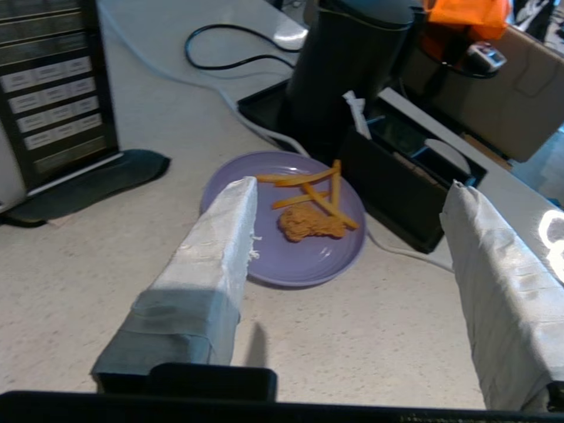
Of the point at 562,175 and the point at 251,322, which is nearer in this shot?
the point at 251,322

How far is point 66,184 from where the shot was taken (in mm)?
402

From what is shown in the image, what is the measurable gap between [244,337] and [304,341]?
59 millimetres

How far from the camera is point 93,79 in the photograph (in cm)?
34.7

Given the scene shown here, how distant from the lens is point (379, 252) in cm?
46.4

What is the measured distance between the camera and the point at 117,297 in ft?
1.20

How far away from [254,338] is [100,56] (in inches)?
11.29

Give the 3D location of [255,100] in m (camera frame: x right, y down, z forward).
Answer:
(-0.039, -0.169, 0.583)

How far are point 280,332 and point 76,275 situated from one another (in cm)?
20.1

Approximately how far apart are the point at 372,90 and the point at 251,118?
0.18m

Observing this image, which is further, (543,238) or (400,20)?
(543,238)

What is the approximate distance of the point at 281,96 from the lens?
607mm

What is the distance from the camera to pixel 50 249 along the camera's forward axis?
384 mm

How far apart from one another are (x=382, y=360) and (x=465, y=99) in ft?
6.31

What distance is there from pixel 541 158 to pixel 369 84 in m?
2.40

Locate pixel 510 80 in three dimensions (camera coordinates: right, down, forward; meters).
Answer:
(1.111, -0.637, 1.743)

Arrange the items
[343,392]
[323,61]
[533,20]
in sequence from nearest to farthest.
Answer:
[343,392] < [323,61] < [533,20]

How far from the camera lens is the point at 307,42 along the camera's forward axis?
0.47m

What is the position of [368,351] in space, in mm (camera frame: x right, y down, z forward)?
(89, 144, 382)

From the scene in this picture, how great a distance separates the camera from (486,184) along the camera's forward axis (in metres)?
0.59

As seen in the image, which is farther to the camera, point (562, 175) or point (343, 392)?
point (562, 175)

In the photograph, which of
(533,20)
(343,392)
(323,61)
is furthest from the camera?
(533,20)

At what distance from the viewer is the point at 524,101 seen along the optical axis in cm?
175.6
